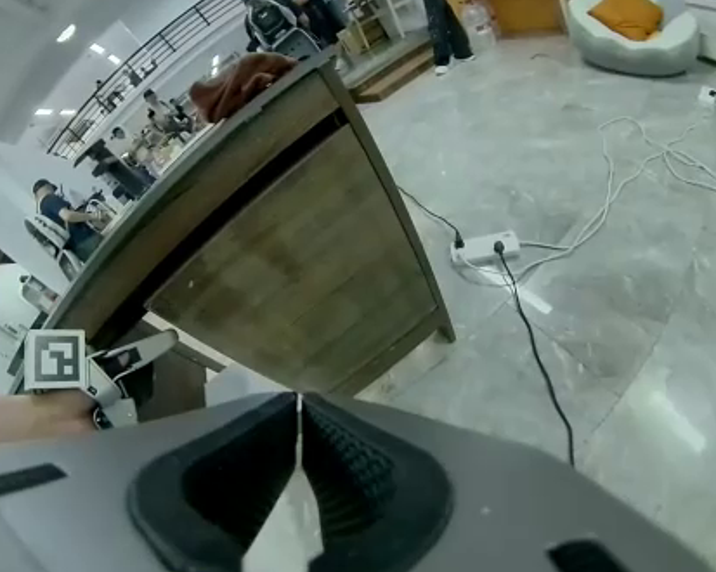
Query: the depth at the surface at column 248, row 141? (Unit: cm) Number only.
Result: 24.7
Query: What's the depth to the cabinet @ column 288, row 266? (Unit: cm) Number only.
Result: 37.0
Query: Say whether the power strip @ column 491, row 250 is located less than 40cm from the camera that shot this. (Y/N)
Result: N
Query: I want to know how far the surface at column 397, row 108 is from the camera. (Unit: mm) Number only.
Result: 1983
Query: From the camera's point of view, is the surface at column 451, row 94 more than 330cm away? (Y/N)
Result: N
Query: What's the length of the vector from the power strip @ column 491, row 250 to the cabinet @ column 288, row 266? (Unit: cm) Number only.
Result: 72.8
